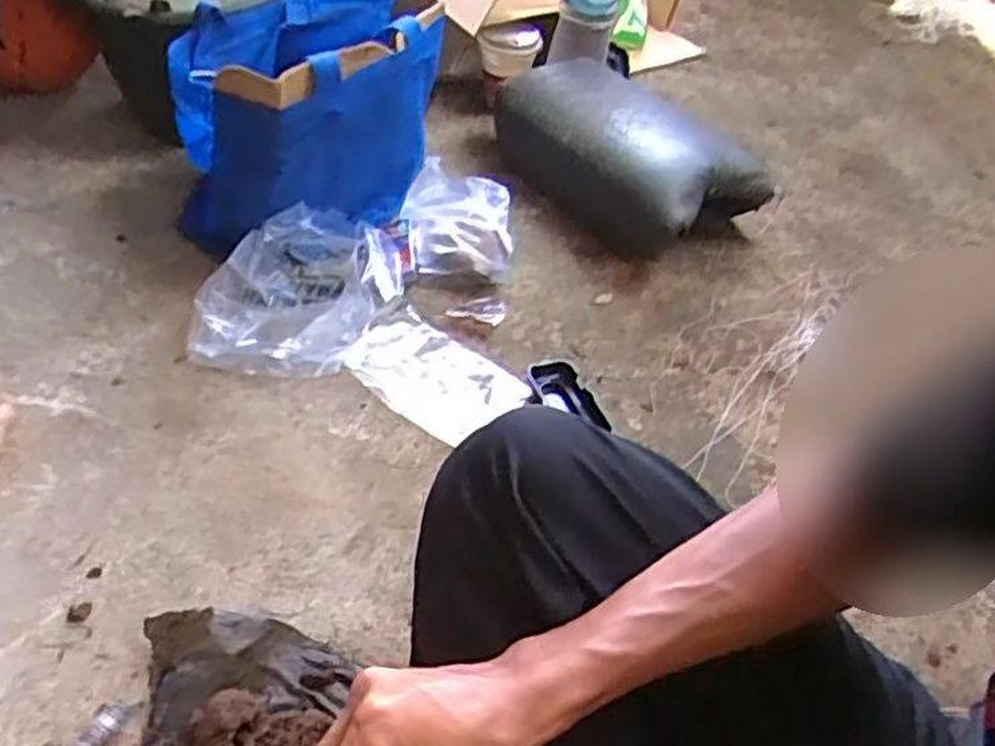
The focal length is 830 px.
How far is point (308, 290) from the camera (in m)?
0.84
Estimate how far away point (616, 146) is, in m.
1.06
